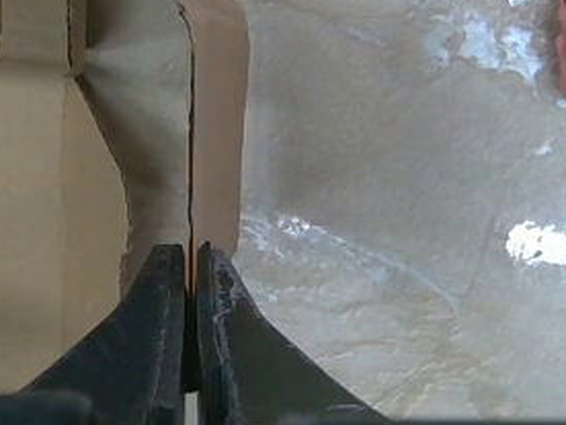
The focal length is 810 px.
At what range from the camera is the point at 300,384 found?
0.09 m

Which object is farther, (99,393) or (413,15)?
(413,15)

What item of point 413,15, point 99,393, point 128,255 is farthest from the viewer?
point 128,255

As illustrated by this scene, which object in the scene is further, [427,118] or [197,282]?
[427,118]

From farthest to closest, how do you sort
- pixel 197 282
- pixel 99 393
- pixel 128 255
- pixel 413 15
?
pixel 128 255 > pixel 413 15 > pixel 197 282 > pixel 99 393

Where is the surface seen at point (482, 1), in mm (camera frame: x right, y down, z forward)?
(50, -53, 205)

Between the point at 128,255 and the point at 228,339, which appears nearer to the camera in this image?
the point at 228,339

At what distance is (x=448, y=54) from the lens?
21.0 centimetres

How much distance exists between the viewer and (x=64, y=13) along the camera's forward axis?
218 mm

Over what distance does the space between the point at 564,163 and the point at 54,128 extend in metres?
0.14

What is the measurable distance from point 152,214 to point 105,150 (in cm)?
2.3

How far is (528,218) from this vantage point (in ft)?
0.72

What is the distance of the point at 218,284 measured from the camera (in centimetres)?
12.1

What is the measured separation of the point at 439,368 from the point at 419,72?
83 millimetres

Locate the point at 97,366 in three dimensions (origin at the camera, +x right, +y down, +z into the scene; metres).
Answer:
(-0.021, 0.017, 0.088)

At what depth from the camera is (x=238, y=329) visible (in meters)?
0.10

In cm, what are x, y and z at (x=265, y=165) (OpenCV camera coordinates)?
(-0.5, -1.3, 22.5)

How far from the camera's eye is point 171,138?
0.746 ft

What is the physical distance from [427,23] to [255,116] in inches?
2.01

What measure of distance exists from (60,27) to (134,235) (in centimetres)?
6.3

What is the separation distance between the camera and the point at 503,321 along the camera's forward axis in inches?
8.94

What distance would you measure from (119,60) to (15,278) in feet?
0.24

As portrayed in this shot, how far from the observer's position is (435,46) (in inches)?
8.27
